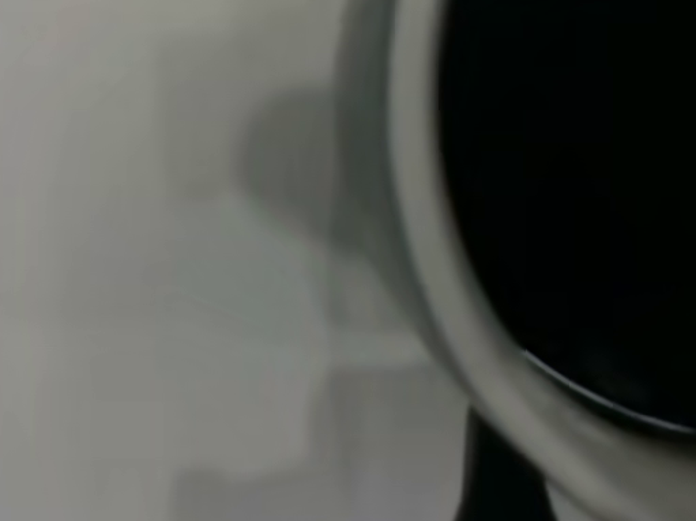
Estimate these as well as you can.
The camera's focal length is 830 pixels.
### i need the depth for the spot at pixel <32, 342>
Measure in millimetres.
172

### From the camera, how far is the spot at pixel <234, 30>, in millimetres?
159

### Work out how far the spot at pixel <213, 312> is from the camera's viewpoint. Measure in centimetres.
16.8

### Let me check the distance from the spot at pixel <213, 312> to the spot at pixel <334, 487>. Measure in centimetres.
4.4

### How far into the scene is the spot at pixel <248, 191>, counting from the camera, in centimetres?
16.4

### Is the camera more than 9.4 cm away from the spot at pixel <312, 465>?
Yes.

